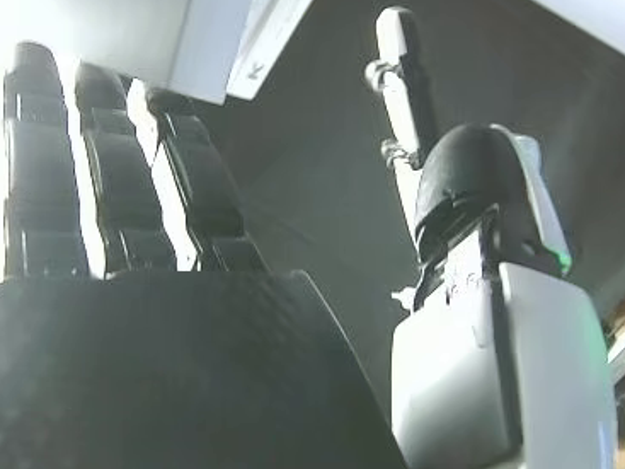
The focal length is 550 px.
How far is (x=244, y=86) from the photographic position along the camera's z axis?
304 mm

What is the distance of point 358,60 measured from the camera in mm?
893

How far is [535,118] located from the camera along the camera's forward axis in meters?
0.915

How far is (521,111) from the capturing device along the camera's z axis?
91.2 centimetres

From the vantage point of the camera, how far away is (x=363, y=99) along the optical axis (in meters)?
0.913

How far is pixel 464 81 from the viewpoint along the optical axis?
898 millimetres
